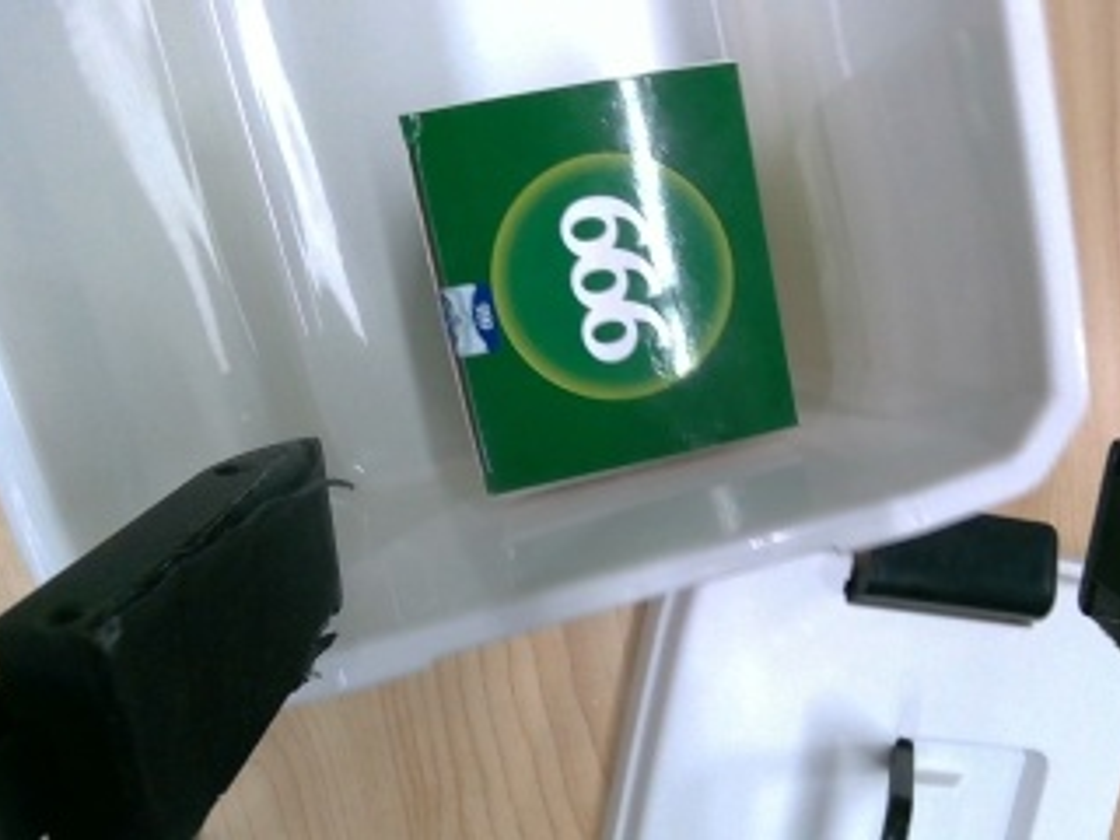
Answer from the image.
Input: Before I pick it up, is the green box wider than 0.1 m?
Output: nope
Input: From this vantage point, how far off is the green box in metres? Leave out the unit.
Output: 0.164
